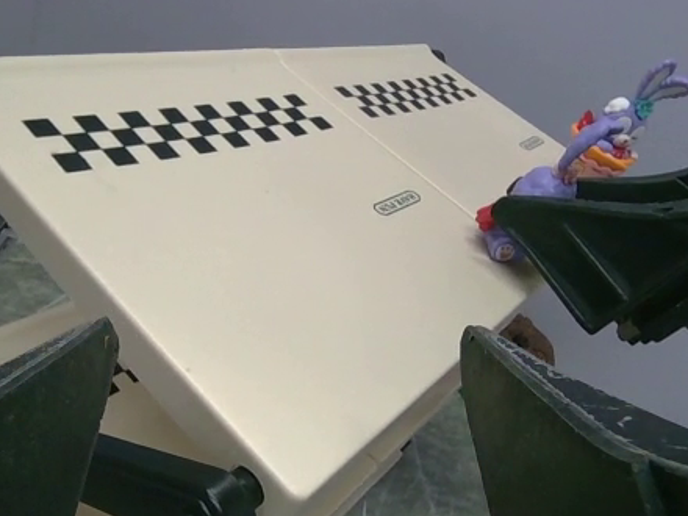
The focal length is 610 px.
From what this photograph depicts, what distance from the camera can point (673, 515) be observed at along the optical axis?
63 millimetres

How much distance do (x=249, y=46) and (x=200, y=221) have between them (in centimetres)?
49.7

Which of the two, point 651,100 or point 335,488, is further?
point 651,100

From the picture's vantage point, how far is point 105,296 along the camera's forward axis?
8.19 inches

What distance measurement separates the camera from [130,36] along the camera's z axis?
2.286 ft

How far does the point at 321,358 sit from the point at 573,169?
0.173m

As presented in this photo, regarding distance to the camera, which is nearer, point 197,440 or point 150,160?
point 197,440

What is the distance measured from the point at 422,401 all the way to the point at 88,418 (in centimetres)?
14.3

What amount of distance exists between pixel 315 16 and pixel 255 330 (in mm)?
542

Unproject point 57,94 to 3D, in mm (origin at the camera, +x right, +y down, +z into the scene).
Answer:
(-134, -77, 279)

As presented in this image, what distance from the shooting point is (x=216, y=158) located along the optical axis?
0.995ft

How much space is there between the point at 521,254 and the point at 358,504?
464mm

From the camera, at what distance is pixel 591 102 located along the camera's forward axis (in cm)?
74.6

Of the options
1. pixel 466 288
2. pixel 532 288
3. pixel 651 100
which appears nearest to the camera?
pixel 466 288

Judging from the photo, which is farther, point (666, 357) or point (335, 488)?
point (666, 357)

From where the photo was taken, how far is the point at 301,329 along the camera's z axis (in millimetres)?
237

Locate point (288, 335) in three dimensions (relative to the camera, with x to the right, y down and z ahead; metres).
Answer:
(-0.021, 0.029, 0.232)

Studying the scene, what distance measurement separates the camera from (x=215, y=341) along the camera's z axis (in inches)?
8.39

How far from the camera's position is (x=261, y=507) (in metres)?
0.187

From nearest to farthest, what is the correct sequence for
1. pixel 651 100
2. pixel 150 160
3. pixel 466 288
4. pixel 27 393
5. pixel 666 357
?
pixel 27 393 → pixel 150 160 → pixel 466 288 → pixel 651 100 → pixel 666 357

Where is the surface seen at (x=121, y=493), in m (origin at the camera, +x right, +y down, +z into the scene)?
(-0.071, 0.076, 0.191)

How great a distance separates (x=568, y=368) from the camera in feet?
3.335

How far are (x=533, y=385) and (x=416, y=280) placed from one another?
195 millimetres
